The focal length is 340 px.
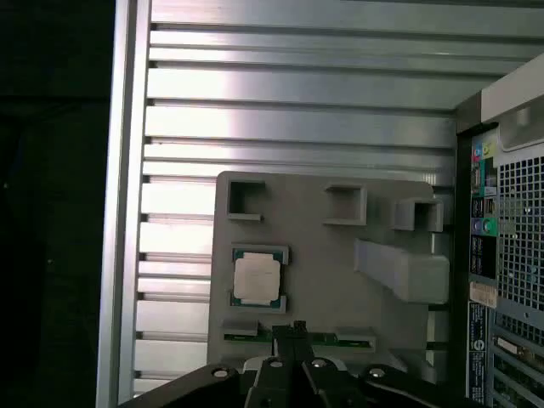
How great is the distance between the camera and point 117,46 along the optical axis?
0.348m

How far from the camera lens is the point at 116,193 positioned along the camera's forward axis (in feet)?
1.127

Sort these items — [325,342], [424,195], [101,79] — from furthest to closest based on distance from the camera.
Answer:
[101,79] > [424,195] > [325,342]

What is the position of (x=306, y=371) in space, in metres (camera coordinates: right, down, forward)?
(0.012, 0.054, 0.111)

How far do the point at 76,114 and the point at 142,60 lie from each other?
3.361 ft

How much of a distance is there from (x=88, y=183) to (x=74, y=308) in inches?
17.48

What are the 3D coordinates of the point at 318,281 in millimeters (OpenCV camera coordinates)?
(48, 74, 335)

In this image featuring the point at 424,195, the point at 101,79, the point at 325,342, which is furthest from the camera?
the point at 101,79

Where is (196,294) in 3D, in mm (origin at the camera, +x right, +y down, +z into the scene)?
(-74, 88, 341)

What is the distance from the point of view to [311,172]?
345 mm

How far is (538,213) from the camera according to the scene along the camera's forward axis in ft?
0.801

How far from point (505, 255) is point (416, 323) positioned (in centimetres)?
10.7

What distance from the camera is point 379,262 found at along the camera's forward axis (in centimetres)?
26.5

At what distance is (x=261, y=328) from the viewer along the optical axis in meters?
0.333

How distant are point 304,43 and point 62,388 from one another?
1395 mm

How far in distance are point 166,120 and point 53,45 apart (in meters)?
1.173

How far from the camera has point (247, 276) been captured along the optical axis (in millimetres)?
320

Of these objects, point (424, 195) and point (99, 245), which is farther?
point (99, 245)

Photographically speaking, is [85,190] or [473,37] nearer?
[473,37]

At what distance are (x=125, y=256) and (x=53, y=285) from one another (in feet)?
3.492

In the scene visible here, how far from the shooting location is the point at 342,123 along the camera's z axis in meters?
0.346

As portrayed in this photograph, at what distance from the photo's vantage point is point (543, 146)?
0.789 feet
